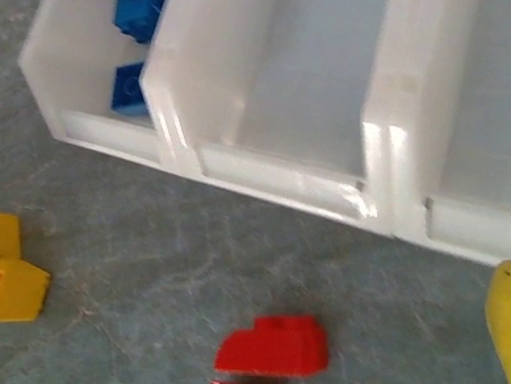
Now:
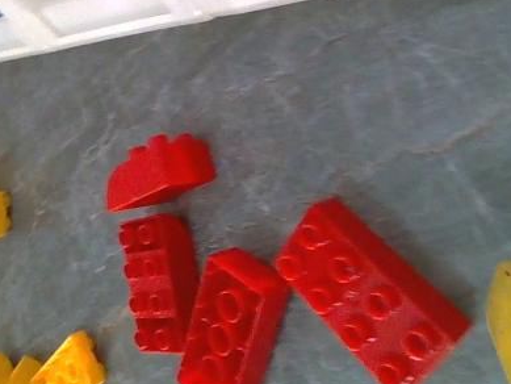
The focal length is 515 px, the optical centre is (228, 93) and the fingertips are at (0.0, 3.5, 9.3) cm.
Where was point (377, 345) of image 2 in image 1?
out of view
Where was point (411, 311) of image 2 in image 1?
out of view
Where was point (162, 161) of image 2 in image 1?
[301, 349]
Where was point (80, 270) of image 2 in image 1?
out of view
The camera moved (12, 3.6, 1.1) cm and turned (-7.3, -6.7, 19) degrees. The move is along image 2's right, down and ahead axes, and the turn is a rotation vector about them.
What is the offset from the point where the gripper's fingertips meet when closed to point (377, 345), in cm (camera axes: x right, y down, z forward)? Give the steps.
Match in image 1: out of view, so can't triangulate
Depth ≈ 17.0 cm
Right of the camera = (x - centre x) × depth / focal length = (377 - 228) × 17.0 / 515 = 4.9 cm
Down from the camera = (y - centre y) × depth / focal length = (345 - 93) × 17.0 / 515 = 8.3 cm
Offset = (right, down, depth) - fingertips = (4.9, 8.3, 17.0) - (0.0, 3.5, 9.3) = (4.9, 4.8, 7.7) cm
Between the fingers? no
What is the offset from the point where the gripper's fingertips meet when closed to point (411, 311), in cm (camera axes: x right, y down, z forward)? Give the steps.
Match in image 1: out of view, so can't triangulate
Depth ≈ 16.4 cm
Right of the camera = (x - centre x) × depth / focal length = (411 - 228) × 16.4 / 515 = 5.8 cm
Down from the camera = (y - centre y) × depth / focal length = (311 - 93) × 16.4 / 515 = 6.9 cm
Offset = (right, down, depth) - fingertips = (5.8, 6.9, 16.4) - (0.0, 3.5, 9.3) = (5.8, 3.4, 7.1) cm
Between the fingers? no
